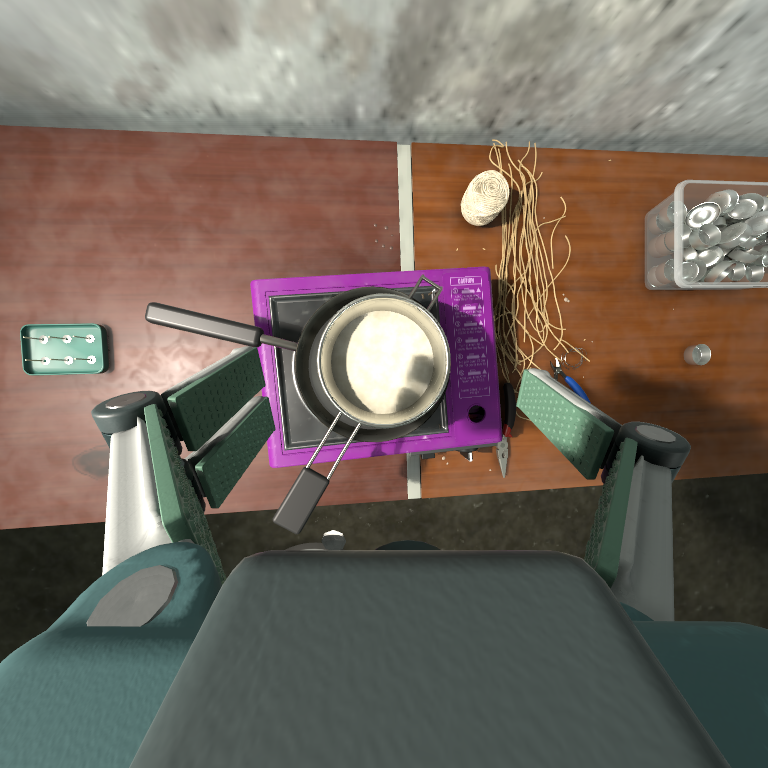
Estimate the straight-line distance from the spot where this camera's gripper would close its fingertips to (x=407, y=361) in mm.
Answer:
137

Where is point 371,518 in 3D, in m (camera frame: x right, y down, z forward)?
(-0.057, 0.611, 1.221)

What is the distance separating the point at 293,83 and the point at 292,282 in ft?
0.93

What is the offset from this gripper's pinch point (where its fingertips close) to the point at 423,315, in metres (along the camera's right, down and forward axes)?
(0.036, -0.076, 0.109)

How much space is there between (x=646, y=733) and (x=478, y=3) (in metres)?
0.53

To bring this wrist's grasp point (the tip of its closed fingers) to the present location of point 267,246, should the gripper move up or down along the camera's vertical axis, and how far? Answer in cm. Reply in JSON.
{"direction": "up", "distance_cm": 22.4}

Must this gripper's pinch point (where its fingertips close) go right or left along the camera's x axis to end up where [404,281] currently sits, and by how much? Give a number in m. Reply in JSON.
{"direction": "right", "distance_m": 0.023}

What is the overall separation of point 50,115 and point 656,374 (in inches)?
42.69

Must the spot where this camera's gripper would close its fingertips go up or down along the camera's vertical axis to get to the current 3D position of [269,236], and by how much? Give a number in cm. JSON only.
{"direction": "up", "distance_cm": 24.0}

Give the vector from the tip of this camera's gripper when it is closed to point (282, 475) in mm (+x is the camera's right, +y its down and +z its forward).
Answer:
(-173, 148, 268)

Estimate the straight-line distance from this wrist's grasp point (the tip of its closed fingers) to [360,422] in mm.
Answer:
112

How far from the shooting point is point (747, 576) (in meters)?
1.40

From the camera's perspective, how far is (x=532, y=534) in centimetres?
129.1

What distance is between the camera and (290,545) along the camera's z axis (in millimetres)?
1193

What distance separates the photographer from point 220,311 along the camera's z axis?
1.403ft

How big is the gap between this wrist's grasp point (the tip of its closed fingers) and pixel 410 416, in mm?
117

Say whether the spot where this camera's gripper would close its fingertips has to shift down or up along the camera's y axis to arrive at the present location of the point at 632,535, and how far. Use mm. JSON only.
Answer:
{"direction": "down", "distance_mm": 34}

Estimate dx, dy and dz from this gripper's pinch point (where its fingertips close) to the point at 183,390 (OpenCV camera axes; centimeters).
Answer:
(-8.7, -0.1, -6.6)

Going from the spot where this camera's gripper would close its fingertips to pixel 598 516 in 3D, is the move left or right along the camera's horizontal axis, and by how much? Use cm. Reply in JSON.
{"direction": "right", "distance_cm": 6.4}

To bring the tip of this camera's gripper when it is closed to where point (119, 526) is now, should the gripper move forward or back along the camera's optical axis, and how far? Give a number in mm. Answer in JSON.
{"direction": "back", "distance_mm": 116}
